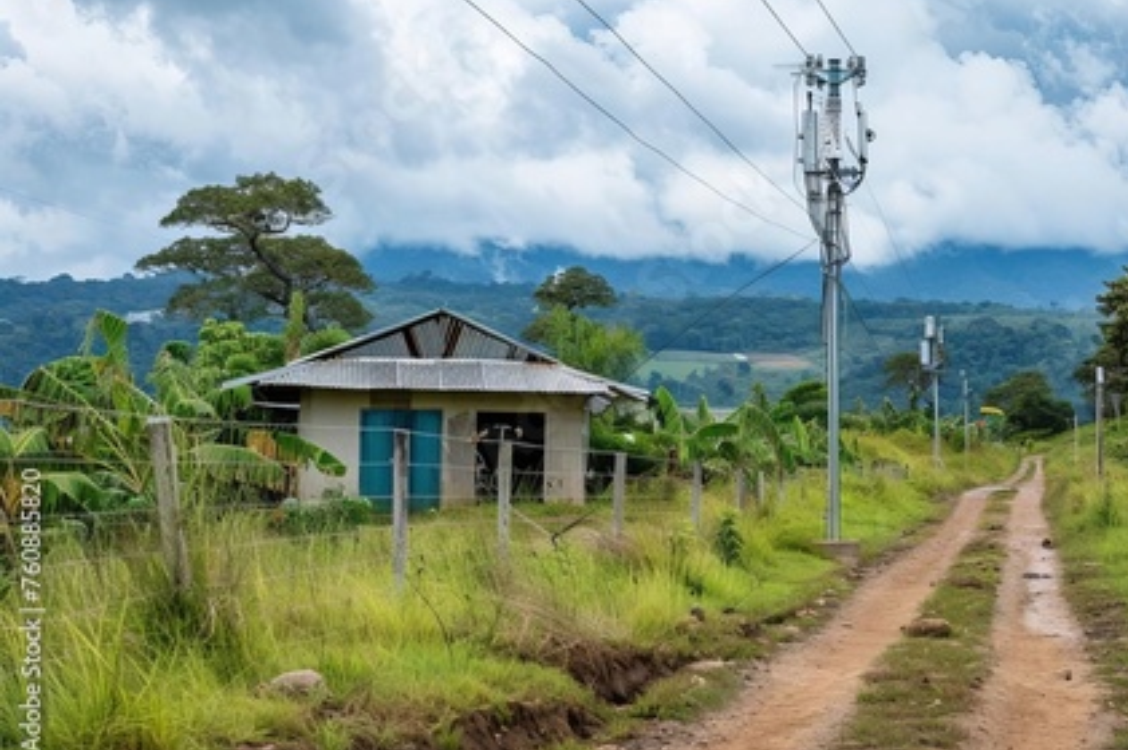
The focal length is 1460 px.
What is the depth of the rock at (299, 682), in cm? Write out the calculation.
Endpoints: (267, 685), (324, 681)
True span ≈ 30.6 cm
Span in pixels = √((324 − 267)² + (685 − 681)²) = 57 px
Depth = focal length × true span ÷ span in pixels = 1460 × 30.6 ÷ 57 = 783.8 cm
